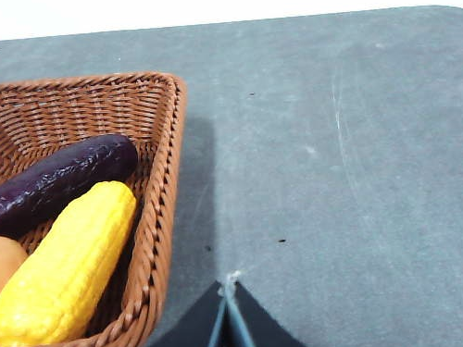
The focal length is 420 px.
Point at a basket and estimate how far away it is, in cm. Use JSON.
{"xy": [3, 127], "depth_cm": 37.3}
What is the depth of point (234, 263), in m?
0.28
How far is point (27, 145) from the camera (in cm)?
38.6
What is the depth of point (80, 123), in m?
0.39
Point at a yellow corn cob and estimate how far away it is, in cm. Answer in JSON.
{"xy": [45, 304], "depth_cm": 19.7}
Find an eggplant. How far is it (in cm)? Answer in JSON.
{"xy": [33, 196], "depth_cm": 28.3}
